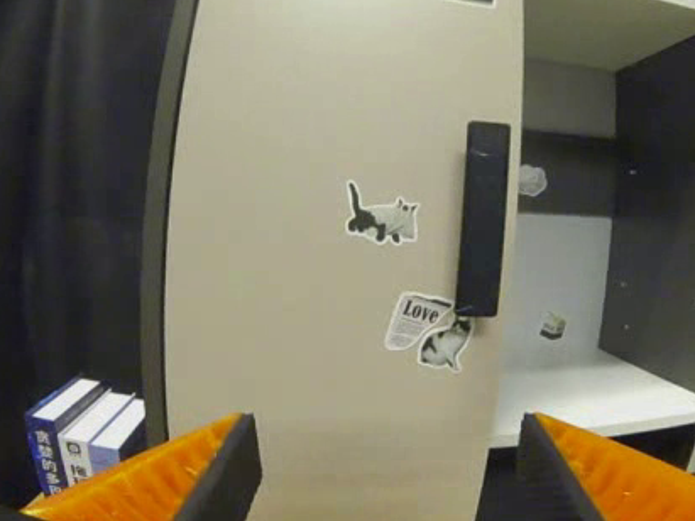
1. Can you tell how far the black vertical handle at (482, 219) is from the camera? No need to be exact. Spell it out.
Thirty-three centimetres.
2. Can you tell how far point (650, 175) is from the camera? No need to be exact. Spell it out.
Fifty-nine centimetres.
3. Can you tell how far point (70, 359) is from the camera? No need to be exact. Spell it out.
Eighty-two centimetres.
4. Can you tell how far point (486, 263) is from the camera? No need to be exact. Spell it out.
Thirty-four centimetres.
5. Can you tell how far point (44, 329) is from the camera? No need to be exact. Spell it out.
Eighty centimetres.
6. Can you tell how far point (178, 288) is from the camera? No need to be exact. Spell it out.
Thirty-seven centimetres.
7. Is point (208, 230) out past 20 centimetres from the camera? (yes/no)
Yes.
